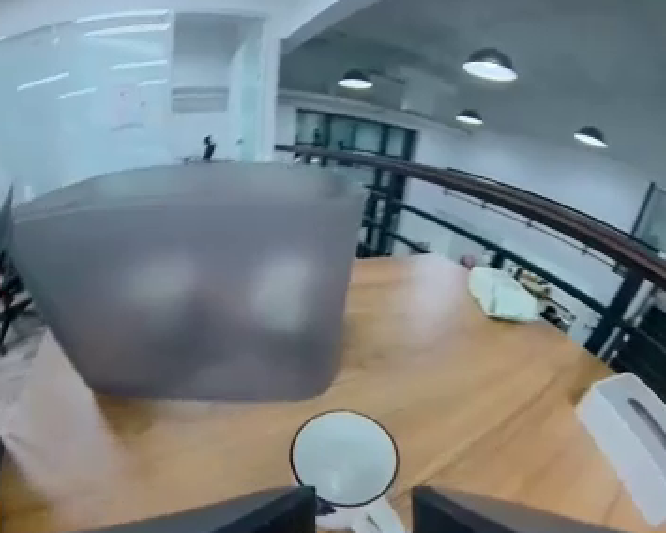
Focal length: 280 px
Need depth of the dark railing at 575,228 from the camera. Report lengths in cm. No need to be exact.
Around 77 cm.
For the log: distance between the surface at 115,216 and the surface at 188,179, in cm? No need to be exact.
Around 23 cm.
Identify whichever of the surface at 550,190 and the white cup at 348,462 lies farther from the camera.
The surface at 550,190.
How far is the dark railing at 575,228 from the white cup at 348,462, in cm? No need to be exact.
Around 103 cm.
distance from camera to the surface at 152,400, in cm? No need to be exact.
Around 29 cm.
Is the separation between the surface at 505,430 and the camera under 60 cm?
Yes.
